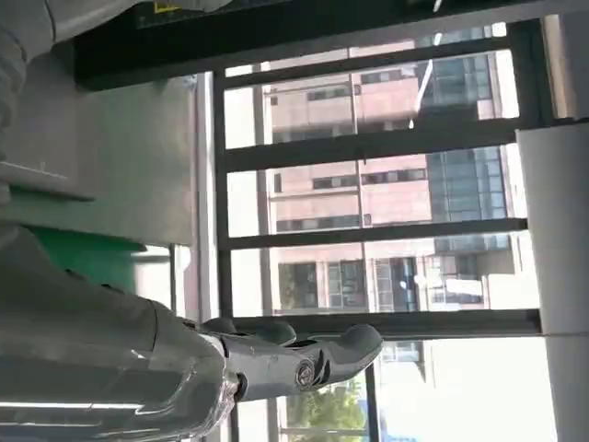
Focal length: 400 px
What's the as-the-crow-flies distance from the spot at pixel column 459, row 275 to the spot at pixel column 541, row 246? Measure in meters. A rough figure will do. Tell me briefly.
That's roughly 0.5 m.

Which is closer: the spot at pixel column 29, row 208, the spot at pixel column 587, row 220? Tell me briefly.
The spot at pixel column 29, row 208 is the nearer one.

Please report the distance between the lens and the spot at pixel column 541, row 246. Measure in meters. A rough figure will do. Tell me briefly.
Looks like 2.4 m.

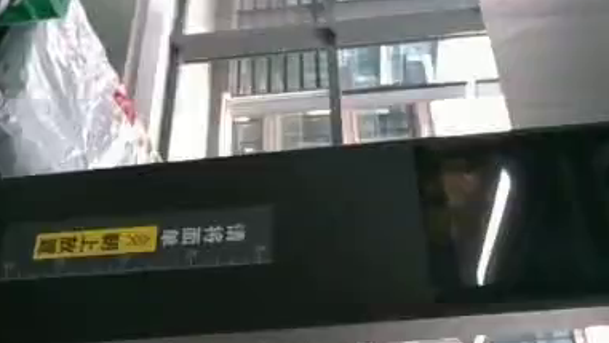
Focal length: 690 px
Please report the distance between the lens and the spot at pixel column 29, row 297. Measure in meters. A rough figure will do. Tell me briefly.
Looks like 0.5 m.

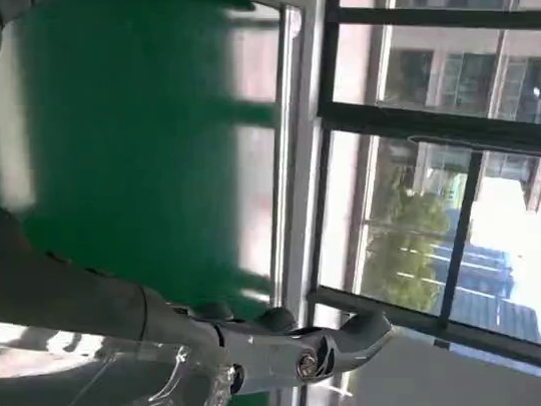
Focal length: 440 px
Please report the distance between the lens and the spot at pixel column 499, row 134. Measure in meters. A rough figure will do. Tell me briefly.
Looks like 2.4 m.

